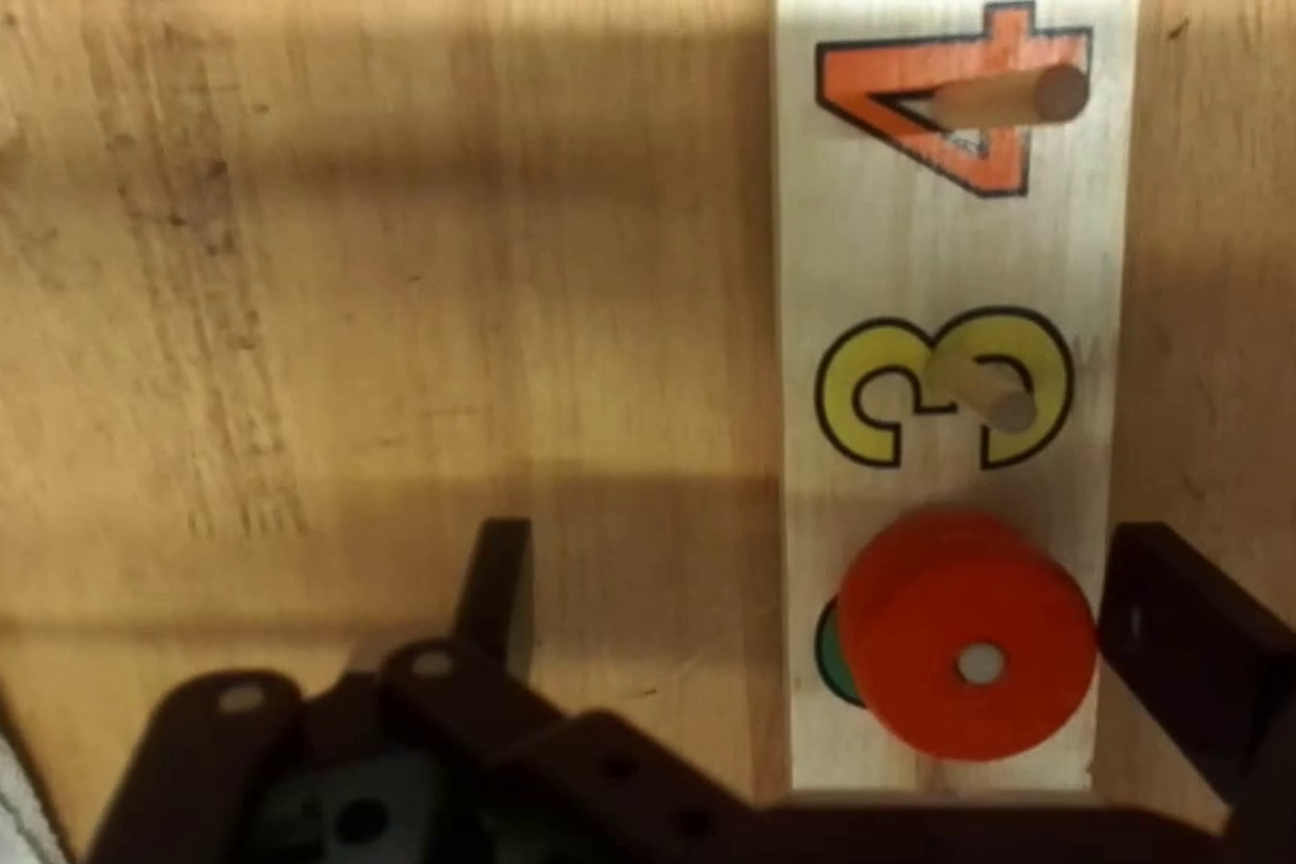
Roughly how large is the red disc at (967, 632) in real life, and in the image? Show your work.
True span ≈ 3.7 cm
Edge pixels: (880, 720), (1045, 555)
Span in pixels = √((1045 - 880)² + (720 - 555)²) = 233 px
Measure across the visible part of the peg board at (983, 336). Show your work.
True span ≈ 5.5 cm
Edge pixels: (780, 336), (1117, 336)
Span in pixels = 1117 - 780 = 337 px
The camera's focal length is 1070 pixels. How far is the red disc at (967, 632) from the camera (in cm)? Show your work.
Depth = focal length × true span / span in pixels = 1070 × 3.7 / 233 = 17.0 cm
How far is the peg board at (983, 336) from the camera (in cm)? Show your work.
Depth = focal length × true span / span in pixels = 1070 × 5.5 / 337 = 17.5 cm
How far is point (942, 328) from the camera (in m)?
0.179
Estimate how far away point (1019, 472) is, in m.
0.184
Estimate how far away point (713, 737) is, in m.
0.203
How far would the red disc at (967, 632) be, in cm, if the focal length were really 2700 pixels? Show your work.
Depth = focal length × true span / span in pixels = 2700 × 3.7 / 233 = 42.9 cm
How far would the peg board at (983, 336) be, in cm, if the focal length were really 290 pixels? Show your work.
Depth = focal length × true span / span in pixels = 290 × 5.5 / 337 = 4.7 cm
